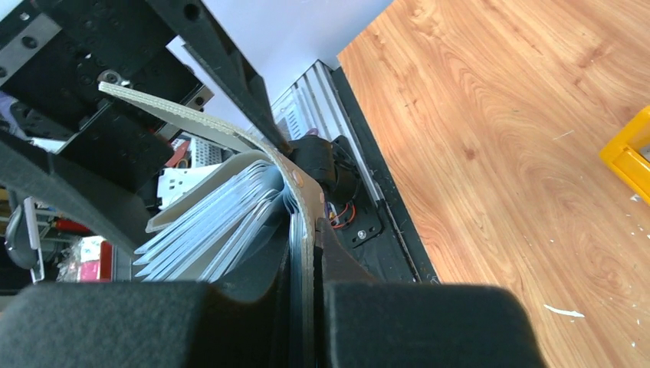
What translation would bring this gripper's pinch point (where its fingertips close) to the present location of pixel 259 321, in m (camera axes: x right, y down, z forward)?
(-0.003, 0.001, -0.102)

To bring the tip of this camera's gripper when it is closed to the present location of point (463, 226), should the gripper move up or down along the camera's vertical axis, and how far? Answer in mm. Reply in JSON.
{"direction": "down", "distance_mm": 38}

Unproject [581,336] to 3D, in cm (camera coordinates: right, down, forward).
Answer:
(26.0, 15.4, 32.7)

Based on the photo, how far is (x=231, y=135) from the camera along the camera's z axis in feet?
0.430

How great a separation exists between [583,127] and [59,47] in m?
0.471

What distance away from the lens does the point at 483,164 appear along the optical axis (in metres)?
0.430

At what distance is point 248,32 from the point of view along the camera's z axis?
2.019 ft

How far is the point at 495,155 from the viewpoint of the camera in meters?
0.422

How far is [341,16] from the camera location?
63.6cm

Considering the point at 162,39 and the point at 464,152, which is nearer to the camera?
the point at 162,39

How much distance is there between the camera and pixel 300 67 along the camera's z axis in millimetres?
714

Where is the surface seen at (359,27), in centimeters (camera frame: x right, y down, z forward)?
(7.7, -31.2, 66.5)

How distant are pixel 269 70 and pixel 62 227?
3878 mm

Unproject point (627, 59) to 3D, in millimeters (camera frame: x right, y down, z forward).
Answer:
(331, -133, 355)

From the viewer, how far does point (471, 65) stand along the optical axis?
474mm

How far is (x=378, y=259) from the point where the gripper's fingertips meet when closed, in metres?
0.374

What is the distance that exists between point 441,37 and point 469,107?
0.139m

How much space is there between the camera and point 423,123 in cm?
50.3

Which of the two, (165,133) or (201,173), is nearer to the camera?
(165,133)

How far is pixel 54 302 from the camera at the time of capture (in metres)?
0.032

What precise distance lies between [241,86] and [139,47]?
0.063 meters

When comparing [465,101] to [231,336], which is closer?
[231,336]

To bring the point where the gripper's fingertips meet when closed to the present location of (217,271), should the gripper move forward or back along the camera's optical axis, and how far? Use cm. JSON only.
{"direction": "back", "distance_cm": 3.9}

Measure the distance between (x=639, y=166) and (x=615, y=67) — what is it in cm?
13.4

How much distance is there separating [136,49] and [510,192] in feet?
1.337

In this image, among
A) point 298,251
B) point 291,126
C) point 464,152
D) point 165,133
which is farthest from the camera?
point 291,126

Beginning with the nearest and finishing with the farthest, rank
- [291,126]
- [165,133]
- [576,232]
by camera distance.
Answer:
[165,133], [576,232], [291,126]
